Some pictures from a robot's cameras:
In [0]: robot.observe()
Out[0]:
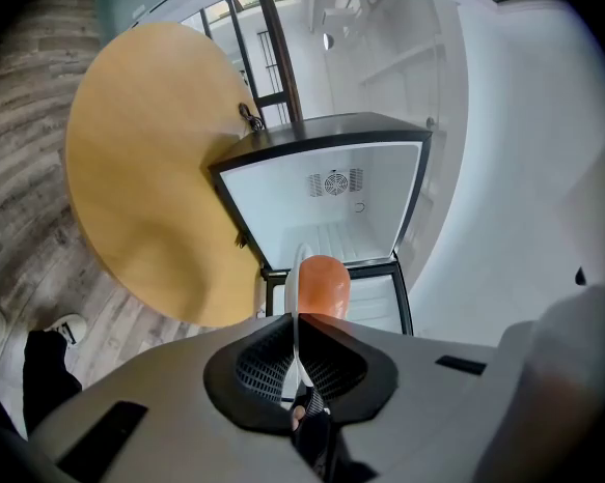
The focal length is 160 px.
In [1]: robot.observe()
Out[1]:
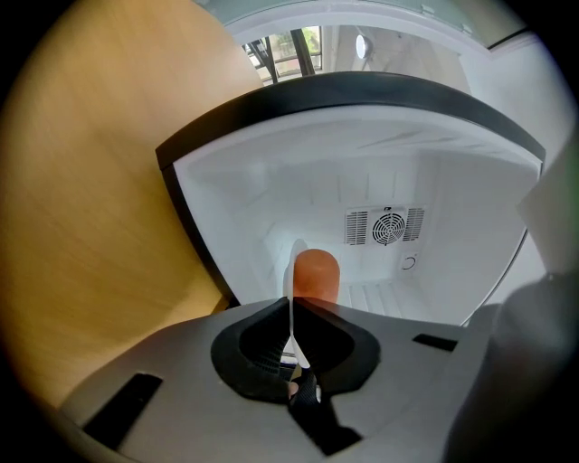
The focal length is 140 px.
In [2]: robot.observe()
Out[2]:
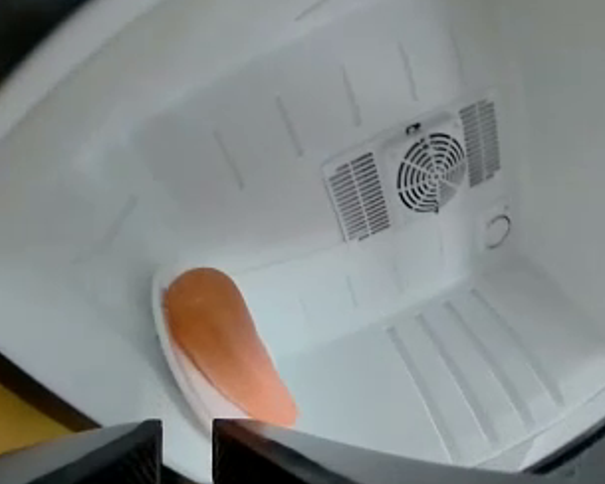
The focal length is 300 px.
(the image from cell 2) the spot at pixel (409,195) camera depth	32.2 cm
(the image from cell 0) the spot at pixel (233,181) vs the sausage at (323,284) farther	the spot at pixel (233,181)
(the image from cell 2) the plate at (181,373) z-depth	14.6 cm
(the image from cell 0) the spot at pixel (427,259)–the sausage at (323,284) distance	207.9 cm
